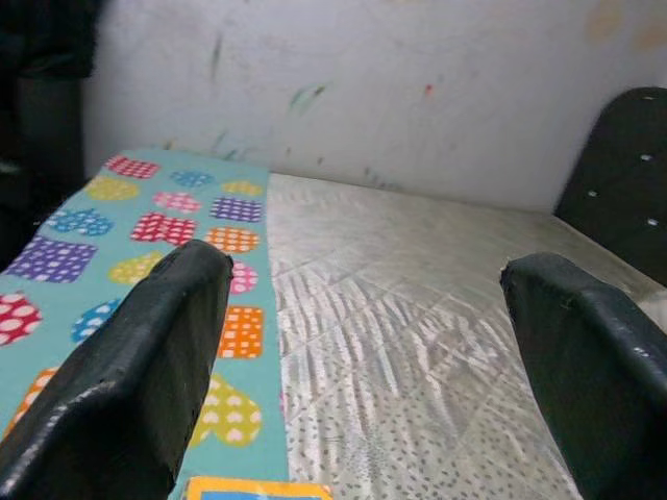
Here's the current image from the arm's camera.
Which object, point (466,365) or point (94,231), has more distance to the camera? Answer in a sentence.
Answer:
Point (94,231) is further away.
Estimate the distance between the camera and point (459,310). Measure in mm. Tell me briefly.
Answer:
Looks like 902 mm.
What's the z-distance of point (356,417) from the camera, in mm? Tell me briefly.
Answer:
About 589 mm.
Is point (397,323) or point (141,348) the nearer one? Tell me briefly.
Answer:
Point (141,348), by the look of it.
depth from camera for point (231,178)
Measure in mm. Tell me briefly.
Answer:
1282 mm from the camera.
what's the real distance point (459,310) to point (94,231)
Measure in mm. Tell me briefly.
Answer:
About 769 mm, straight-line.
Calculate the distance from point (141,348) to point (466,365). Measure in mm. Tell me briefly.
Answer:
755 mm
